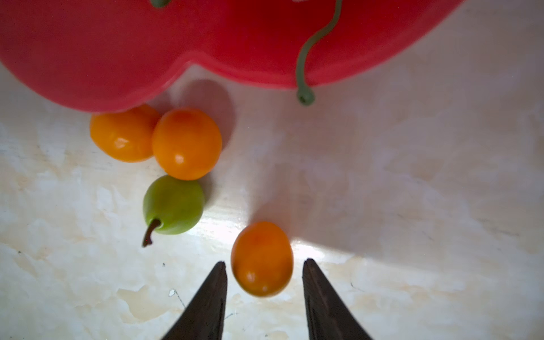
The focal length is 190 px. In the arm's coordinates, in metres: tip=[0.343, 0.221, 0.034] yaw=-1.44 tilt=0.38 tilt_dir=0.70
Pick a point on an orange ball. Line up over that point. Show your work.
Orange ball: pixel (261, 254)
Going straight down, the gripper lands at: (262, 270)
Offset right in the image ≈ 0.000 m
Offset up in the image ≈ 0.009 m
Image right, in the arm's axes = (cos(yaw), sin(yaw)) = (cos(-1.44), sin(-1.44)) = (0.130, -0.991)
Image up, in the arm's axes = (-sin(yaw), cos(yaw)) = (0.991, 0.130)
Move = offset right × image right + offset up × image up = 0.000 × (0.130, -0.991) + 0.009 × (0.991, 0.130) = (0.009, 0.001) m
Goal = tip + move = (0.343, 0.221) + (0.009, 0.001) = (0.352, 0.222) m
Distance to move = √(0.009² + 0.001²) = 0.009 m
Lined up before moving (within 0.02 m)? 0.009 < 0.02, so yes
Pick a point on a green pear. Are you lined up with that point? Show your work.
Green pear: pixel (174, 197)
Going straight down, the gripper lands at: (262, 270)
Offset right in the image ≈ -0.043 m
Offset up in the image ≈ 0.034 m
Image right, in the arm's axes = (cos(yaw), sin(yaw)) = (cos(-1.44), sin(-1.44)) = (0.130, -0.991)
Image up, in the arm's axes = (-sin(yaw), cos(yaw)) = (0.991, 0.130)
Move = offset right × image right + offset up × image up = -0.043 × (0.130, -0.991) + 0.034 × (0.991, 0.130) = (0.028, 0.047) m
Goal = tip + move = (0.343, 0.221) + (0.028, 0.047) = (0.371, 0.268) m
Distance to move = √(0.028² + 0.047²) = 0.055 m
Lined up (within 0.02 m)? 0.055 ≥ 0.02, so no
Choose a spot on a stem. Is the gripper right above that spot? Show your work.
Stem: pixel (305, 93)
Going straight down, the gripper lands at: (262, 270)
Offset right in the image ≈ 0.019 m
Offset up in the image ≈ 0.072 m
Image right, in the arm's axes = (cos(yaw), sin(yaw)) = (cos(-1.44), sin(-1.44)) = (0.130, -0.991)
Image up, in the arm's axes = (-sin(yaw), cos(yaw)) = (0.991, 0.130)
Move = offset right × image right + offset up × image up = 0.019 × (0.130, -0.991) + 0.072 × (0.991, 0.130) = (0.074, -0.009) m
Goal = tip + move = (0.343, 0.221) + (0.074, -0.009) = (0.417, 0.212) m
Distance to move = √(0.074² + (-0.009)²) = 0.075 m
Lined up (within 0.02 m)? 0.075 ≥ 0.02, so no
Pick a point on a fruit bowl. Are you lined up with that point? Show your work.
Fruit bowl: pixel (99, 54)
Going straight down, the gripper lands at: (262, 270)
Offset right in the image ≈ -0.053 m
Offset up in the image ≈ 0.090 m
Image right, in the arm's axes = (cos(yaw), sin(yaw)) = (cos(-1.44), sin(-1.44)) = (0.130, -0.991)
Image up, in the arm's axes = (-sin(yaw), cos(yaw)) = (0.991, 0.130)
Move = offset right × image right + offset up × image up = -0.053 × (0.130, -0.991) + 0.090 × (0.991, 0.130) = (0.082, 0.064) m
Goal = tip + move = (0.343, 0.221) + (0.082, 0.064) = (0.425, 0.285) m
Distance to move = √(0.082² + 0.064²) = 0.104 m
Lined up (within 0.02 m)? 0.104 ≥ 0.02, so no
